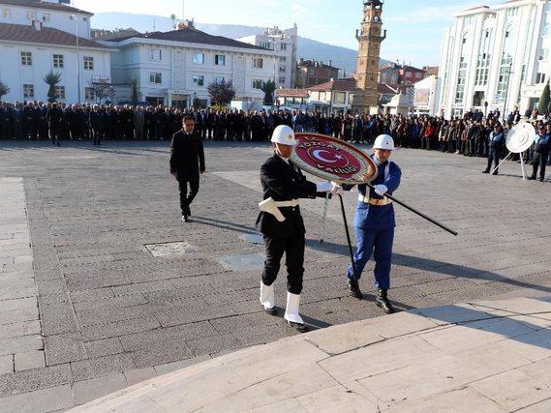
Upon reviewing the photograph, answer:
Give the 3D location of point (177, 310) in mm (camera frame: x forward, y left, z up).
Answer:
(4823, 988, -1056)

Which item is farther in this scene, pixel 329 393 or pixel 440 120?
pixel 440 120

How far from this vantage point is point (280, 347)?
12.9 feet

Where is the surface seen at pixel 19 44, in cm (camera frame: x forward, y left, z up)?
(4693, 2517, 1602)

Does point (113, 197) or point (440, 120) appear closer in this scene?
point (113, 197)

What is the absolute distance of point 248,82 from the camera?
6114 cm

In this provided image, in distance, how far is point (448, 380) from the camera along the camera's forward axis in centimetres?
351

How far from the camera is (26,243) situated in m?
6.80

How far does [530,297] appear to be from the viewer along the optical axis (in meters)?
5.56

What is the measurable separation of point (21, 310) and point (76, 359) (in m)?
1.21

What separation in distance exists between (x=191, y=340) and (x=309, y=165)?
1.93 m

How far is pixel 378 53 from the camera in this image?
7195 centimetres

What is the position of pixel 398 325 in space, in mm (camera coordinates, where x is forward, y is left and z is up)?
(4447, -1143, -1107)

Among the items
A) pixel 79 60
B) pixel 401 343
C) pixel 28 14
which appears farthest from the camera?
pixel 28 14

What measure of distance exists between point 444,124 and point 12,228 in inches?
879

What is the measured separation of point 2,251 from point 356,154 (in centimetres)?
483

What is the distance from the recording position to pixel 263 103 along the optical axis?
197ft

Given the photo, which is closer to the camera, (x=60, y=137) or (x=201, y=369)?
(x=201, y=369)

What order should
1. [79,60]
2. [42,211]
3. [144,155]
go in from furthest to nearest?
1. [79,60]
2. [144,155]
3. [42,211]

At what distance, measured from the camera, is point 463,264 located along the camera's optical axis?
6681 millimetres

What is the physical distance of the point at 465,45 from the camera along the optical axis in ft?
236

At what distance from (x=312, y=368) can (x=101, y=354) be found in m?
1.75

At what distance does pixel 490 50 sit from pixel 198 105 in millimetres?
42245
